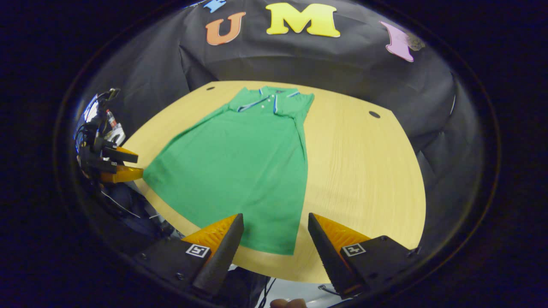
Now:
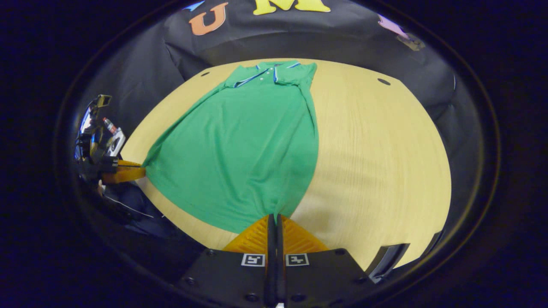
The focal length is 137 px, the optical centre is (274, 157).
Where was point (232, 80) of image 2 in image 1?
[236, 103]
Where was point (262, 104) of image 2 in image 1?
[261, 133]
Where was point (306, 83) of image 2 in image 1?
[301, 117]
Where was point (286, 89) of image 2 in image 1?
[283, 121]
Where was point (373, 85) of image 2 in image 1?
[363, 118]
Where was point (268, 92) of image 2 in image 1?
[266, 121]
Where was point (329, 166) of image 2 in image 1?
[311, 194]
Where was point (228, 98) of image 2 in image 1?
[231, 122]
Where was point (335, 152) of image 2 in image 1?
[317, 183]
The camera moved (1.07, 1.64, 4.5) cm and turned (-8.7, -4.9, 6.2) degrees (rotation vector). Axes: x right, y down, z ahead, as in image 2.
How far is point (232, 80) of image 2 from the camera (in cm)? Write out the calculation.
Same point in image 1: (236, 103)
Lens distortion: too large to triangulate
Depth ≈ 37.2 cm
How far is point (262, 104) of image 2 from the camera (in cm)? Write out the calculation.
Same point in image 1: (261, 133)
Lens distortion: too large to triangulate
Depth ≈ 27.6 cm
